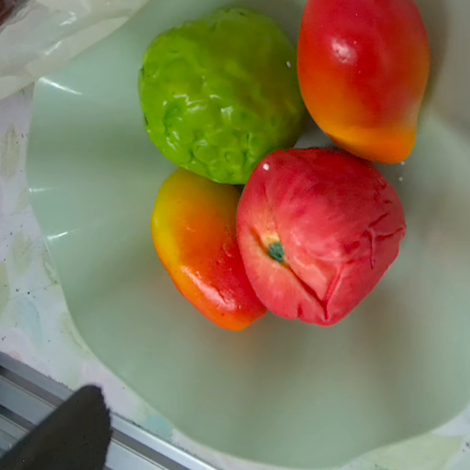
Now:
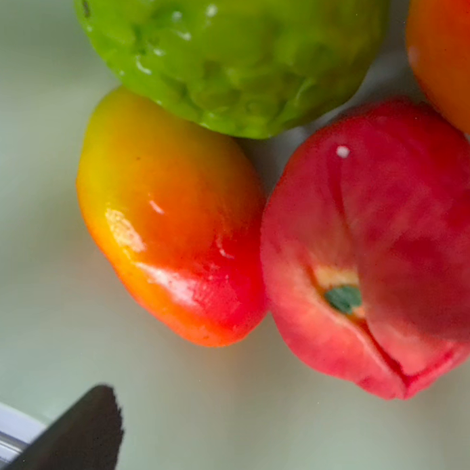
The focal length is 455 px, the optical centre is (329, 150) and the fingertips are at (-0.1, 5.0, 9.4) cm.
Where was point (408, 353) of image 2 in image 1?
[313, 279]
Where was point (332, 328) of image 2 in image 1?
[273, 272]
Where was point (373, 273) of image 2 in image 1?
[285, 229]
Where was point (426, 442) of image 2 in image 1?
[371, 381]
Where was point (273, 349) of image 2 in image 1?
[274, 337]
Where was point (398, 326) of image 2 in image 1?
[303, 258]
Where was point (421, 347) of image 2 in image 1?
[318, 273]
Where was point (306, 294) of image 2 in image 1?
[256, 252]
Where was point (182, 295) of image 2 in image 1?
[205, 285]
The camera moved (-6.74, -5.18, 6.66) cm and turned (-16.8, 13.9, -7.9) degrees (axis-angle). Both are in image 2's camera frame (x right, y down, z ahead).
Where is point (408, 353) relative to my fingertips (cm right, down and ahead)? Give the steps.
Same point in image 1: (313, 279)
Lens distortion: small
Corrected for the turn = (313, 279) rotated by (16.8, -13.9, 7.9) degrees = (193, 133)
Disparity in y = 133 - 353 = -220 px
Pixels from centre = 133 - 150 = -17 px
Depth = (focal length × move down - pixels from centre × move ahead) / disparity = (455 × (-5.18) - (-17) × 6.66) / (-220) = (-2356.9 - (-113.22)) / (-220) = -2243.68 / (-220) = 10.2 cm
Right of the camera ≈ 1.8 cm
Down from the camera ≈ 4.3 cm
From the fingertips = (right, down, depth) - fingertips = (1.8, 4.3, 10.2) - (-0.1, 5.0, 9.4) = (1.9, -0.7, 0.8) cm
Would closing now pinch that exact spot? maybe
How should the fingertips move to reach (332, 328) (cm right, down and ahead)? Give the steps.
Same point in image 1: (273, 272)
Lens distortion: small
Corrected for the turn = (273, 272) rotated by (16.8, -13.9, 7.9) degrees = (151, 122)
Disparity in y = 122 - 328 = -206 px
Pixels from centre = 122 - 150 = -28 px
Depth = (focal length × move down - pixels from centre × move ahead) / disparity = (455 × (-5.18) - (-28) × 6.66) / (-206) = (-2356.9 - (-186.48)) / (-206) = -2170.42 / (-206) = 10.5 cm
Right of the camera ≈ 0.1 cm
Down from the camera ≈ 3.8 cm
From the fingertips = (right, down, depth) - fingertips = (0.1, 3.8, 10.5) - (-0.1, 5.0, 9.4) = (0.2, -1.2, 1.1) cm
Would closing now pinch that exact spot? no
